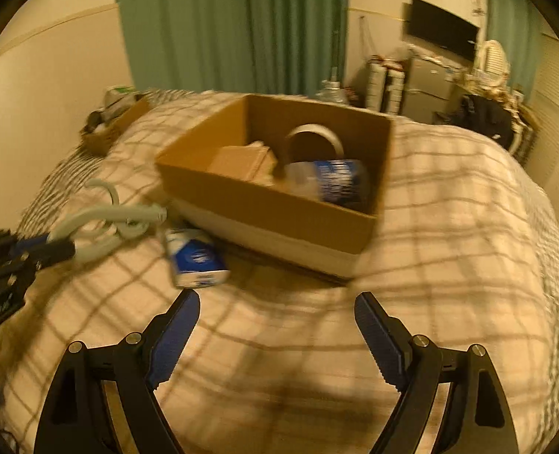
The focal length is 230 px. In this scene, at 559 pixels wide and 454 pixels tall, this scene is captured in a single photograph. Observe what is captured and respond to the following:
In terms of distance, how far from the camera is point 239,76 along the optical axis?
1.704 meters

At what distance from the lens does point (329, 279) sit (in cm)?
21.9

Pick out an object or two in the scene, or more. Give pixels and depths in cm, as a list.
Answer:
- box (263,204): 17.1 cm
- blue-labelled bottle (334,182): 23.6 cm
- small carton (241,162): 26.0 cm
- tape roll (313,140): 28.9 cm

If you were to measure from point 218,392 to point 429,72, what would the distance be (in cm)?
214.6

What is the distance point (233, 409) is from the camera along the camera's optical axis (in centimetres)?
11.3

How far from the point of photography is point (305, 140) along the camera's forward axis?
292 mm

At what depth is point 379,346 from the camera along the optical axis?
0.254 ft

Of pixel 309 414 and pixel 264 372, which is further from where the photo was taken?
pixel 264 372

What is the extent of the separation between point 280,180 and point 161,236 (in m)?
0.175

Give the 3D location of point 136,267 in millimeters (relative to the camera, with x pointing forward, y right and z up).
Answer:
(190, -141, -40)

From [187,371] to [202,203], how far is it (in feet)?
0.492

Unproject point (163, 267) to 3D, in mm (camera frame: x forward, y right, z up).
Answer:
(206, -117, -40)

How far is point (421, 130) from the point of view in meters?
0.317

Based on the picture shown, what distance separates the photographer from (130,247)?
20.2cm

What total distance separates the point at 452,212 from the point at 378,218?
17.1 cm

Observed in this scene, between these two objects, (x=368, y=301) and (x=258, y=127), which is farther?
(x=258, y=127)

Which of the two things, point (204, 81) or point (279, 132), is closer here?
point (279, 132)

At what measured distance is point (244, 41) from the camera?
1.572 meters
